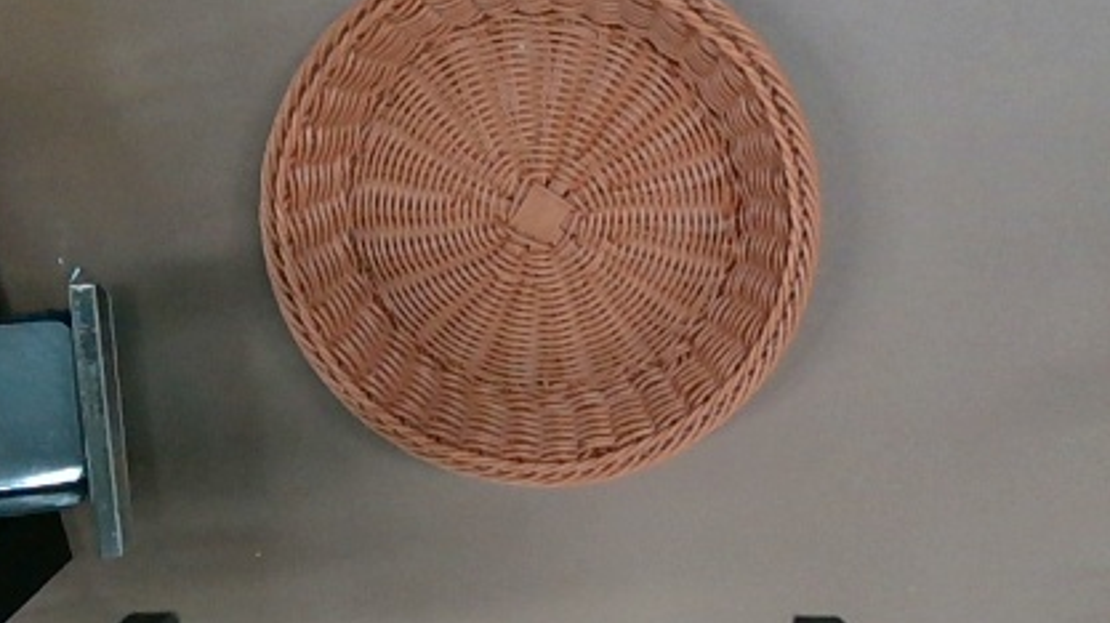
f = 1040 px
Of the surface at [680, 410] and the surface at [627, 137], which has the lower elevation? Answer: The surface at [627, 137]
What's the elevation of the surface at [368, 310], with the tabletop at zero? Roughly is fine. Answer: 0.02 m
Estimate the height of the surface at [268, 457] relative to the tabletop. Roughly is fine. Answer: 0.00 m
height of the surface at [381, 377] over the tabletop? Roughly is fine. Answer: 0.04 m
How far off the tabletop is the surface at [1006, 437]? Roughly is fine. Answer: 0.00 m
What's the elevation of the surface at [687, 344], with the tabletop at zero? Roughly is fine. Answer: 0.02 m
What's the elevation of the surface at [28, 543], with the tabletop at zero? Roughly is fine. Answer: 0.06 m
